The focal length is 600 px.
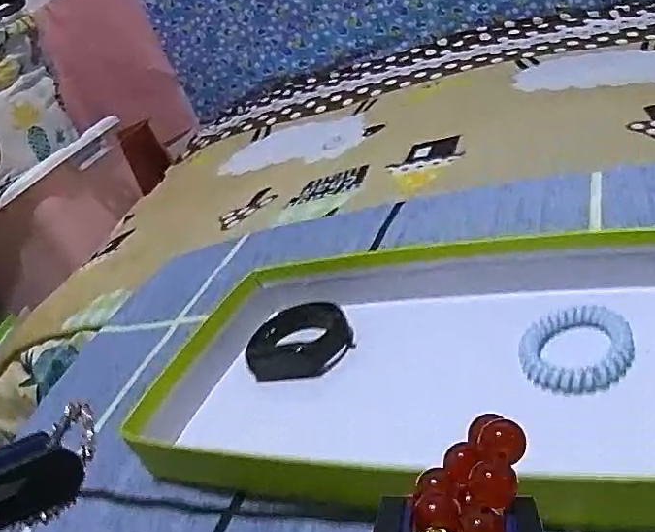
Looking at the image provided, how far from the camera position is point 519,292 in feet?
1.02

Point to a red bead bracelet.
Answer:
[471,492]

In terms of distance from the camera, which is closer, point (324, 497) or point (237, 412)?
point (324, 497)

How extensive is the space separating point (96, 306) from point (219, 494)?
21.86 inches

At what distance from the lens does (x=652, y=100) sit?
0.69 metres

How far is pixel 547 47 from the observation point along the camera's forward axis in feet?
3.58

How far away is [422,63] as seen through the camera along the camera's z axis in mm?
1256

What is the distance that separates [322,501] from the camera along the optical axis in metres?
0.23

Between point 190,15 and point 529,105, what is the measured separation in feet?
3.43

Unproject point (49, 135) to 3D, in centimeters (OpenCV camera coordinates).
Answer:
(-59.8, -29.1, 115.7)

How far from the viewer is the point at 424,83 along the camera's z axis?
112.5cm

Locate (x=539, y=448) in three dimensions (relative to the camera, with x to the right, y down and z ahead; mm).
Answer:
(83, 71, 218)

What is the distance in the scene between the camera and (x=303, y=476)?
8.97 inches

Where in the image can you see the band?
[301,345]

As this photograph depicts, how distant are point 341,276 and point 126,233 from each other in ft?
2.48

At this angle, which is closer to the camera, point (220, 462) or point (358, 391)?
point (220, 462)

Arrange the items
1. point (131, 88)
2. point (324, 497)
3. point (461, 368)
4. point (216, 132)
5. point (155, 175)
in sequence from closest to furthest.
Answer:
point (324, 497) < point (461, 368) < point (216, 132) < point (155, 175) < point (131, 88)

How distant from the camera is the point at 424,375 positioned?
11.26 inches

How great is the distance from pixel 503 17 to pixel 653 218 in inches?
44.55
